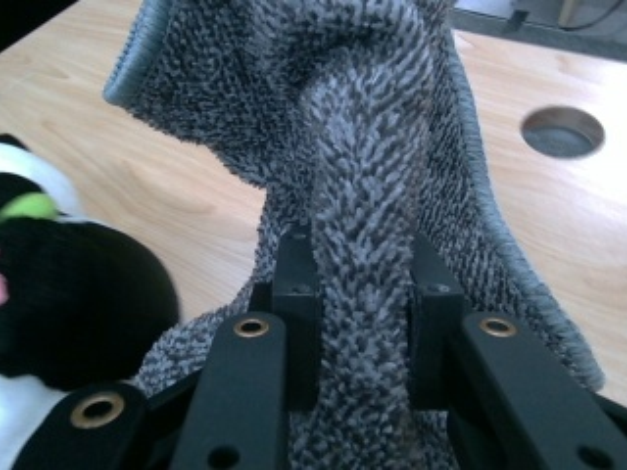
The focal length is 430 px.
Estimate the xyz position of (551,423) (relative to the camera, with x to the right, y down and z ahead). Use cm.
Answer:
(2.8, 2.2, 5.0)

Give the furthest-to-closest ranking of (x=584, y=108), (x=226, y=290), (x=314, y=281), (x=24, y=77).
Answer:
1. (x=24, y=77)
2. (x=584, y=108)
3. (x=226, y=290)
4. (x=314, y=281)

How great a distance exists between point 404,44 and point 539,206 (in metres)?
0.212

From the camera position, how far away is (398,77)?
0.238 ft

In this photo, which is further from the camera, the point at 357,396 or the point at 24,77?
the point at 24,77

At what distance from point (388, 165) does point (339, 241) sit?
0.016 metres

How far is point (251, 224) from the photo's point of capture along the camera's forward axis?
0.275 m

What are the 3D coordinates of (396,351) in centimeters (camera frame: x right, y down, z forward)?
(1.5, 2.1, 7.5)

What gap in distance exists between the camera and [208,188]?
0.984 feet

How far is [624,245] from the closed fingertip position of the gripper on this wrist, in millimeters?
194

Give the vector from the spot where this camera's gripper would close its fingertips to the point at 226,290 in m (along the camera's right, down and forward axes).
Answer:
(-0.060, 0.026, 0.139)

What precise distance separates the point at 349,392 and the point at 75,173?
0.334 m

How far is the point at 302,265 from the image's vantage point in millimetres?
82

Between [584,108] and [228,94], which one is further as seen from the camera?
[584,108]

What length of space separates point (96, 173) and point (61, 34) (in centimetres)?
25.2

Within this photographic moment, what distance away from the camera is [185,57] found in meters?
0.083

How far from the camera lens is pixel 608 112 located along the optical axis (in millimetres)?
279

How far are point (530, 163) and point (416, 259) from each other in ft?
0.728

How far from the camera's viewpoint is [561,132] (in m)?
0.277

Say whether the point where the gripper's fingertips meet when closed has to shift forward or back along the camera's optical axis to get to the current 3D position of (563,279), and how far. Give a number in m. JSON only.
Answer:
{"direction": "forward", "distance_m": 0.108}

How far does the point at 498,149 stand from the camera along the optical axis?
0.277 meters

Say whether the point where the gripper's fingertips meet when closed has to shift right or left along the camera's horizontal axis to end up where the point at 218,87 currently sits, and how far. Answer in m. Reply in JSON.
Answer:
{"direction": "left", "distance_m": 0.029}

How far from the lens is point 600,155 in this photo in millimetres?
261

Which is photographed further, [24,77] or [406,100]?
[24,77]

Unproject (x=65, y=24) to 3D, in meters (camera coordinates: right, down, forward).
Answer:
(-0.284, -0.242, 0.485)

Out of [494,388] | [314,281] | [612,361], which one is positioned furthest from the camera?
[612,361]

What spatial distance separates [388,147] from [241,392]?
4.6cm
